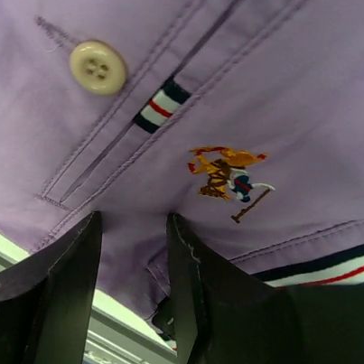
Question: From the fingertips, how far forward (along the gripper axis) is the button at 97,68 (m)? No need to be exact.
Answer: around 0.01 m

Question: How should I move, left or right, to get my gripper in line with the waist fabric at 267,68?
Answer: right

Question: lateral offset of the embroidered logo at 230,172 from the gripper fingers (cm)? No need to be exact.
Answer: right 3 cm

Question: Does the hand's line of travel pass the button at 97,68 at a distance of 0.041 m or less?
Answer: no

